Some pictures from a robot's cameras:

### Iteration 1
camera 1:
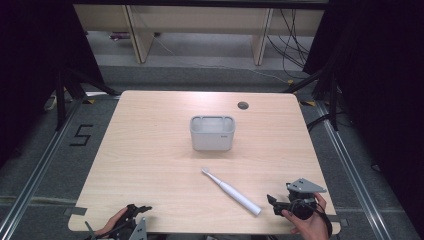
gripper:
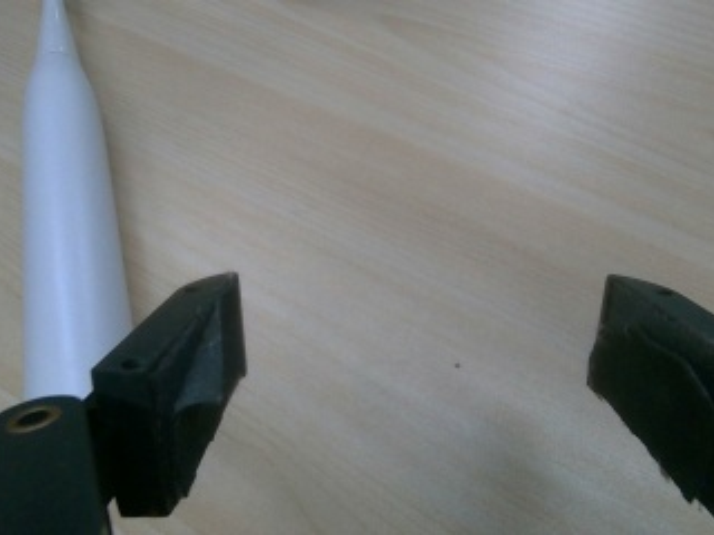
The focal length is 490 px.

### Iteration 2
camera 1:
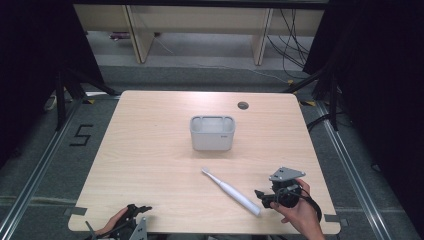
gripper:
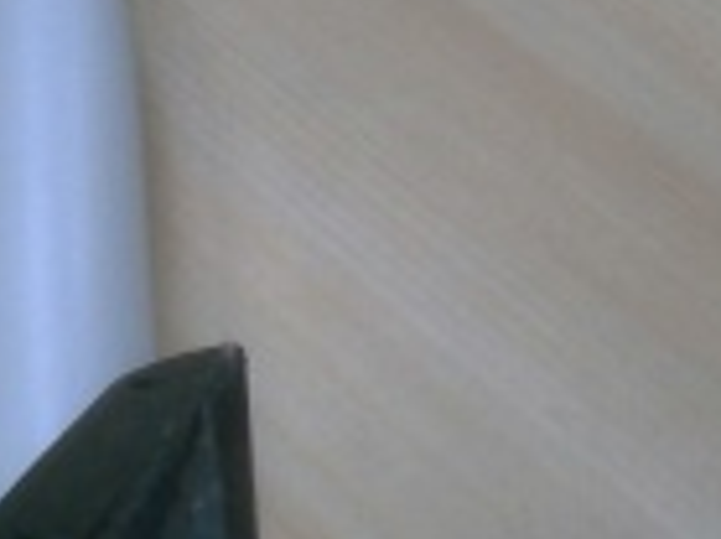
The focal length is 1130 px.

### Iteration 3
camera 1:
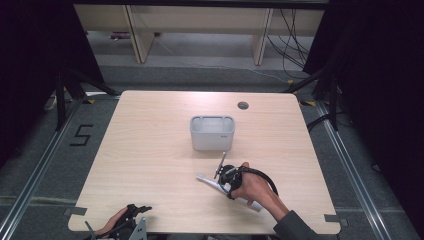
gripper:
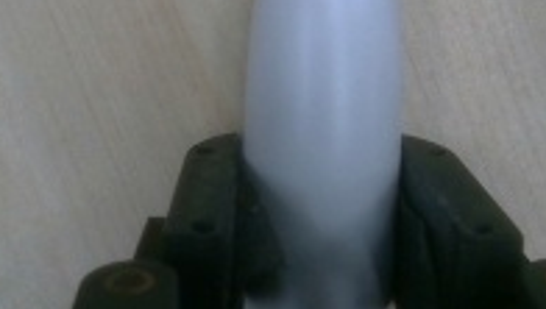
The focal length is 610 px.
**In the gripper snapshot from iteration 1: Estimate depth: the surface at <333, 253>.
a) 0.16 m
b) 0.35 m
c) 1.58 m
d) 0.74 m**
a

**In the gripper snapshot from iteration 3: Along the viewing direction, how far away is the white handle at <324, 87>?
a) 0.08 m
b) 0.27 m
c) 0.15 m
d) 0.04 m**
a

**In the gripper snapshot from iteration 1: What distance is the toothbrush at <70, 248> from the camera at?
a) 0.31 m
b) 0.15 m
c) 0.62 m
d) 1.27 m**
b

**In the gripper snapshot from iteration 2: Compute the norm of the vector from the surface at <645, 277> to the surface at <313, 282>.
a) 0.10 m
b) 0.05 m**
b

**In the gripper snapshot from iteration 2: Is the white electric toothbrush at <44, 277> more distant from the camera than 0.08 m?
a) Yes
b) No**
a

